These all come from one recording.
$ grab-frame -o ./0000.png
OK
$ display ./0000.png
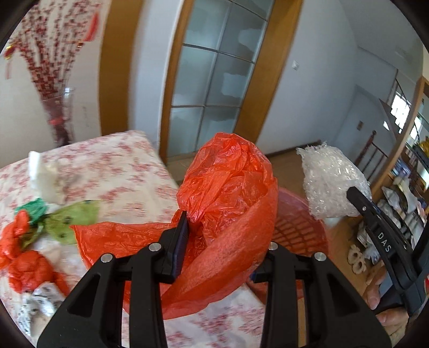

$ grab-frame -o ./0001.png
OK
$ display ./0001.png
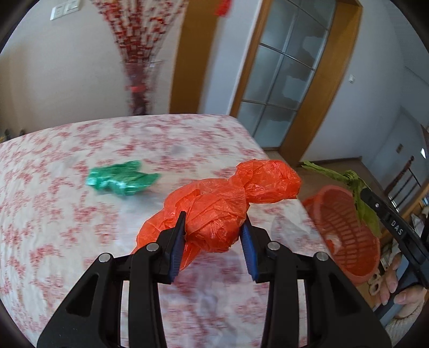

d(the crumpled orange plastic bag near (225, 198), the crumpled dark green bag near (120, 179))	162 millimetres
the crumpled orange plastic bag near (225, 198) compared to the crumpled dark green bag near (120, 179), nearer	the crumpled orange plastic bag
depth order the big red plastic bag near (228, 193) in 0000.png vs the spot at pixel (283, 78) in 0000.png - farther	the spot at pixel (283, 78) in 0000.png
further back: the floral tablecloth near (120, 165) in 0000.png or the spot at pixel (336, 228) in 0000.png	the spot at pixel (336, 228) in 0000.png
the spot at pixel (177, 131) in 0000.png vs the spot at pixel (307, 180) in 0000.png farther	the spot at pixel (177, 131) in 0000.png
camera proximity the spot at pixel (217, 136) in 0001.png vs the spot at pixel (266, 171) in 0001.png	the spot at pixel (266, 171) in 0001.png
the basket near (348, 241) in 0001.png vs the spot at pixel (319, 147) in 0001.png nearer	the basket near (348, 241) in 0001.png
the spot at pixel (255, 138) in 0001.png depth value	1623 millimetres
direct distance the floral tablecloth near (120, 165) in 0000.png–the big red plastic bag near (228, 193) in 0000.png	309 millimetres
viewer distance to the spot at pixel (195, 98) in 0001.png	807 millimetres
